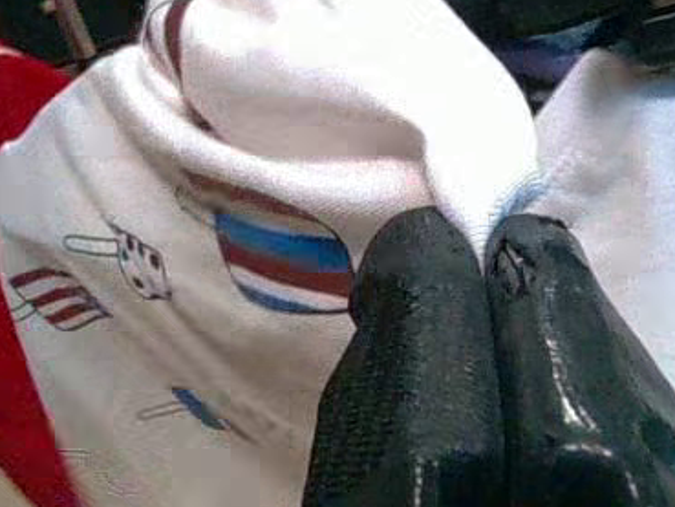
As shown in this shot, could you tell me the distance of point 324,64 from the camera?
12.5 centimetres

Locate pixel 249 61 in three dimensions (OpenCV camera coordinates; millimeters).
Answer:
(-16, -36, 138)

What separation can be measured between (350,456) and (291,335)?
101 mm

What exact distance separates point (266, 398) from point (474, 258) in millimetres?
124

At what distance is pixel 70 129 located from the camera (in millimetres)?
227

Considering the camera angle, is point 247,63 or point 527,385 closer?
point 527,385

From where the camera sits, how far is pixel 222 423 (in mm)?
233

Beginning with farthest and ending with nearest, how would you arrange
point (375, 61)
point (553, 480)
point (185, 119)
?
point (185, 119), point (375, 61), point (553, 480)

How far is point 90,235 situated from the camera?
0.230m

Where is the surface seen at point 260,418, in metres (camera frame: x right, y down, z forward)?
(-0.020, 0.044, 0.209)

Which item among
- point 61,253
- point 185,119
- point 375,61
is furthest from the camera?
point 61,253

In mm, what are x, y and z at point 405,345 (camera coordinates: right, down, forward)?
(6, 8, 68)

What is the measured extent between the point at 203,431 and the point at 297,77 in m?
0.152

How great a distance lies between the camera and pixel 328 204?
0.123 meters

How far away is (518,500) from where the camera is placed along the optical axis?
0.202 feet

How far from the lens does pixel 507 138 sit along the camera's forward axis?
4.05 inches

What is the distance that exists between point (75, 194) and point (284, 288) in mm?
105

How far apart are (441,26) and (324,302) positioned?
2.24 inches

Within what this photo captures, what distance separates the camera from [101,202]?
22.8 cm

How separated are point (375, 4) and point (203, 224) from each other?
76 millimetres

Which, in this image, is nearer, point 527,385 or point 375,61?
point 527,385

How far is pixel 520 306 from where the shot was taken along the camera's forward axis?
7.1 cm
